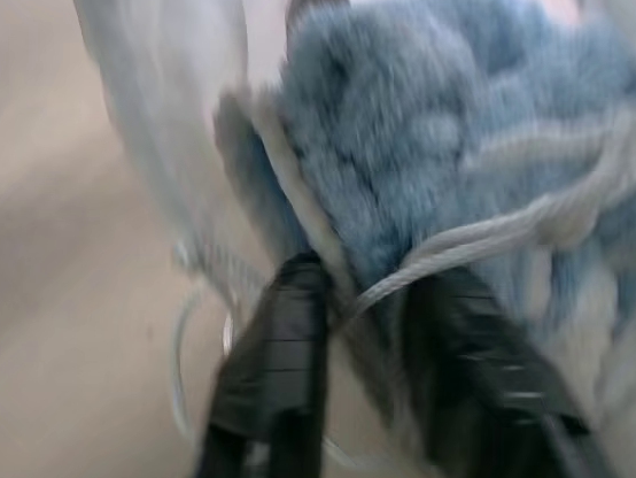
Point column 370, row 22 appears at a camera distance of 8.3 centimetres.
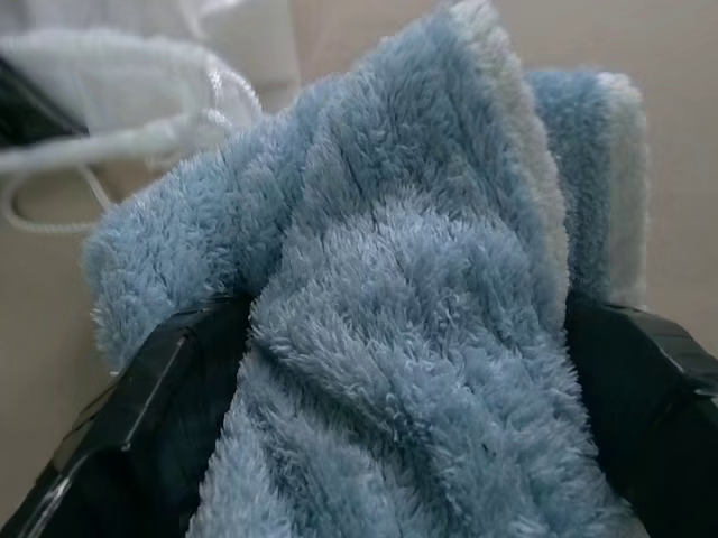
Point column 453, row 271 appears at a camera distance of 7.1 centimetres.
